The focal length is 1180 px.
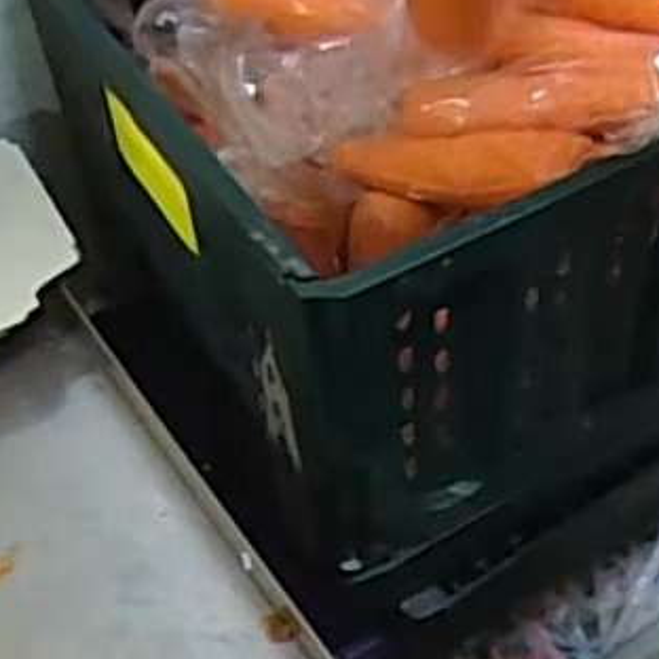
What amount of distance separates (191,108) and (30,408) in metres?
0.197

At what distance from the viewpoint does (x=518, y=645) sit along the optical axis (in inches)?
43.60

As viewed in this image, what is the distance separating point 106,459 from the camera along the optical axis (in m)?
0.667

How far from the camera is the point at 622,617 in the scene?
3.782 ft

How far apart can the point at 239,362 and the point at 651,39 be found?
11.25 inches

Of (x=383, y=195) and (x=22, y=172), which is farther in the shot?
(x=22, y=172)

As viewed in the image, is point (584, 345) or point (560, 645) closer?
point (584, 345)

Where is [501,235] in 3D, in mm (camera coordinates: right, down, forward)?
(82, -45, 555)

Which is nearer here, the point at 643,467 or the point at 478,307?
the point at 478,307

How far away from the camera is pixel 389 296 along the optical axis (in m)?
0.546

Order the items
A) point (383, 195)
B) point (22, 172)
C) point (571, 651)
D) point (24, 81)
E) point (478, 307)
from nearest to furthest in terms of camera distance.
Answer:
point (478, 307) < point (383, 195) < point (22, 172) < point (24, 81) < point (571, 651)

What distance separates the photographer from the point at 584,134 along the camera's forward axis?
0.592 m

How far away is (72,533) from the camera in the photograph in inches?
24.86

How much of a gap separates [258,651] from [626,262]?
29.3 cm

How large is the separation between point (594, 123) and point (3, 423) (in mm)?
373

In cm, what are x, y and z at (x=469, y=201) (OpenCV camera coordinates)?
(7.5, -6.9, 62.9)

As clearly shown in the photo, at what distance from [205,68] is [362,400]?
0.737 ft

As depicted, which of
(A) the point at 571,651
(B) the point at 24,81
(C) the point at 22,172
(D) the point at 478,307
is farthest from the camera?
(A) the point at 571,651

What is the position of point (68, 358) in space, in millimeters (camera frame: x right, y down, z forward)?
(-151, 16, 714)

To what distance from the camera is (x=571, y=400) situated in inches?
28.18

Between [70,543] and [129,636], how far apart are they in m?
0.064

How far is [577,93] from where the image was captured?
599mm

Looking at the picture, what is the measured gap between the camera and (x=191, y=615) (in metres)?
0.595
